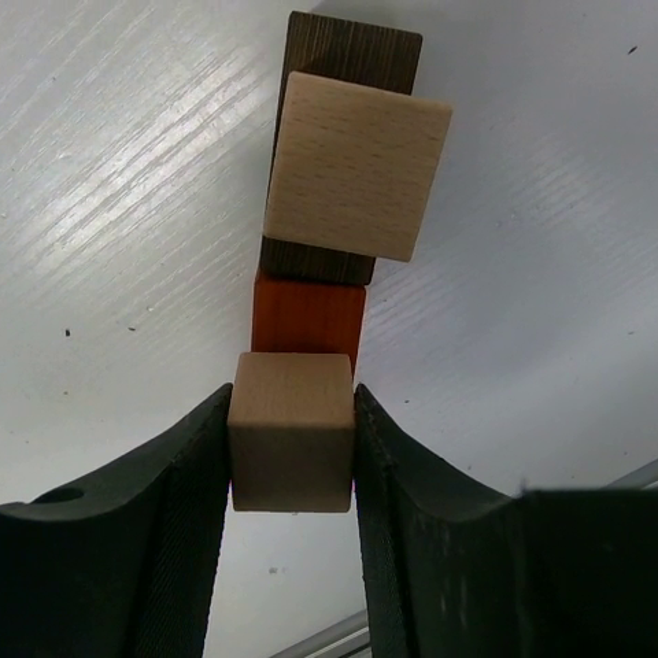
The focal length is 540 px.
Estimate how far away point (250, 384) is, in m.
0.136
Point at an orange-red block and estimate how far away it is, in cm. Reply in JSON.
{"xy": [300, 315], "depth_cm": 14.5}
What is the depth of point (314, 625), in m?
0.244
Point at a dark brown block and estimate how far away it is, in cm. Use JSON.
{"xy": [373, 55], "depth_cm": 11.7}
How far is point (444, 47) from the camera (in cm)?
14.2
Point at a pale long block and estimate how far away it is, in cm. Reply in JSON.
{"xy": [358, 154], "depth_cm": 9.8}
